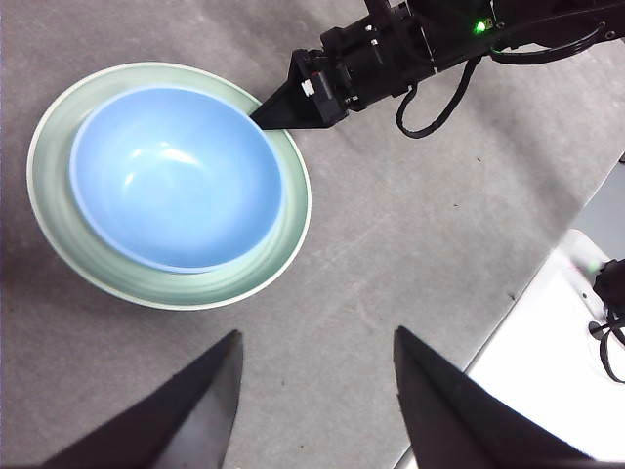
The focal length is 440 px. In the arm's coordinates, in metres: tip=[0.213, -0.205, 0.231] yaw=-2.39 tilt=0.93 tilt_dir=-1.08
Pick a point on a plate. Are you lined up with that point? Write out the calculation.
Plate: at (294, 209)
Where the gripper would land if lowered straight down: (221, 433)
Gap right in the picture ≈ 0.038 m
Gap up in the picture ≈ 0.166 m
Picture right, in the arm's axes = (cos(yaw), sin(yaw)) = (cos(-2.39), sin(-2.39)) = (-0.731, -0.683)
Picture up, in the arm's axes = (-sin(yaw), cos(yaw)) = (0.683, -0.731)
Move = gap right · picture right + gap up · picture up = 0.038 · (-0.731, -0.683) + 0.166 · (0.683, -0.731) = (0.086, -0.147) m
Goal = tip + move = (0.213, -0.205) + (0.086, -0.147) = (0.299, -0.352) m
Distance to move = √(0.086² + (-0.147)²) = 0.170 m
Lined up (within 0.02 m)? 0.170 ≥ 0.02, so no
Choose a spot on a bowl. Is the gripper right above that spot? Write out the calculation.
Bowl: at (177, 176)
Where the gripper would land if lowered straight down: (221, 433)
Gap right in the picture ≈ -0.057 m
Gap up in the picture ≈ 0.181 m
Picture right, in the arm's axes = (cos(yaw), sin(yaw)) = (cos(-2.39), sin(-2.39)) = (-0.731, -0.683)
Picture up, in the arm's axes = (-sin(yaw), cos(yaw)) = (0.683, -0.731)
Move = gap right · picture right + gap up · picture up = -0.057 · (-0.731, -0.683) + 0.181 · (0.683, -0.731) = (0.165, -0.093) m
Goal = tip + move = (0.213, -0.205) + (0.165, -0.093) = (0.378, -0.298) m
Distance to move = √(0.165² + (-0.093)²) = 0.189 m
Lined up (within 0.02 m)? 0.189 ≥ 0.02, so no
